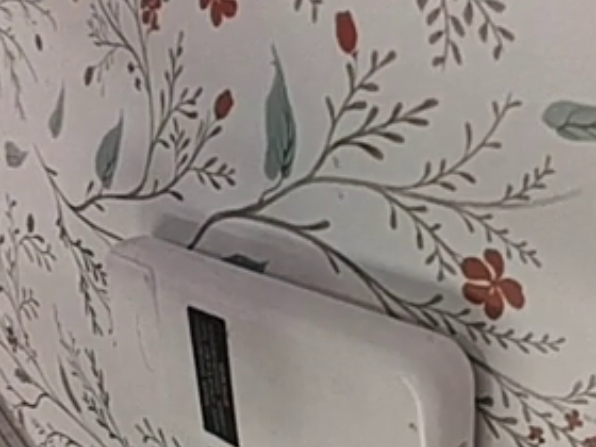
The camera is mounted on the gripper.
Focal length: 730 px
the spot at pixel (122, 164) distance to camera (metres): 0.243
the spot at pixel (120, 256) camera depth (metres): 0.217
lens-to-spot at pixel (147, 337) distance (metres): 0.214
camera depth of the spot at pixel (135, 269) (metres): 0.209
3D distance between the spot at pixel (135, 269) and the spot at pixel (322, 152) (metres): 0.074
